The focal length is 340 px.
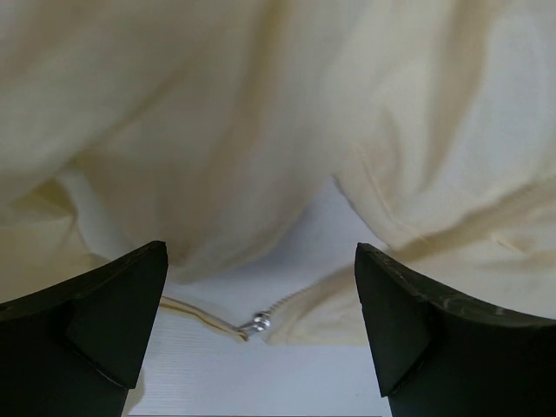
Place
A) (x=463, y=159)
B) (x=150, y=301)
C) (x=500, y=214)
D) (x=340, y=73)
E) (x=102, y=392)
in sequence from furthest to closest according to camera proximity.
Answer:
(x=500, y=214) > (x=463, y=159) > (x=340, y=73) > (x=150, y=301) > (x=102, y=392)

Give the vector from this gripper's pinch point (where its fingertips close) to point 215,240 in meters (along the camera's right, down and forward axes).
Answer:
(-0.021, -0.003, 0.011)

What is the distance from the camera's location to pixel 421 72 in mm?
156

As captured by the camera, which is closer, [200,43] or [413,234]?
[200,43]

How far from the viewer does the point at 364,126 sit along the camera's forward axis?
0.167 meters

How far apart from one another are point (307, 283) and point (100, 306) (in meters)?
0.147

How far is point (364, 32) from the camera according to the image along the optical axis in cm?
14.4

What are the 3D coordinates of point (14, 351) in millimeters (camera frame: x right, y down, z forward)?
(-48, 26, 63)

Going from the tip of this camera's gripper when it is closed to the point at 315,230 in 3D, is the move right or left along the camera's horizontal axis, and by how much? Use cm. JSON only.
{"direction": "right", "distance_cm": 3.1}

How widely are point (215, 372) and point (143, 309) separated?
162 millimetres

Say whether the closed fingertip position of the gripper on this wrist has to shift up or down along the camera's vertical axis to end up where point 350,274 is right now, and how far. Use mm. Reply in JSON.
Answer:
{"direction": "down", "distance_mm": 24}

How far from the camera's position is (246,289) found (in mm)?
217

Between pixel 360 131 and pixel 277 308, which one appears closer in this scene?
pixel 360 131

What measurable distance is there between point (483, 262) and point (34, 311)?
0.254 meters

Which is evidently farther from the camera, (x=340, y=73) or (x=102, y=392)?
(x=340, y=73)

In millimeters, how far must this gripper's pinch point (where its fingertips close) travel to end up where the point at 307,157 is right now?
47

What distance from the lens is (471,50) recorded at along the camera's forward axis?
153 millimetres

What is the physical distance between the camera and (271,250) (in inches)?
7.97

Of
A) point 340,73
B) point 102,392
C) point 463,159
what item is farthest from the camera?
point 463,159

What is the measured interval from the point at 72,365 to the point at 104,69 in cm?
11.2

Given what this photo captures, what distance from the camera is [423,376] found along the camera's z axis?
81 millimetres

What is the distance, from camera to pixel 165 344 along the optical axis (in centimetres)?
23.6

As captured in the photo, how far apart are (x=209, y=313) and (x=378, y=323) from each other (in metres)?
0.136

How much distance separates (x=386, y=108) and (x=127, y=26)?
11.8 centimetres

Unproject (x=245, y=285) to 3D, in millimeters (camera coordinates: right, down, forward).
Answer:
(-16, 46, 215)

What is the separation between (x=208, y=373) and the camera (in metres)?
0.261

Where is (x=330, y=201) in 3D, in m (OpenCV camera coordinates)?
(0.033, -0.006, 0.189)
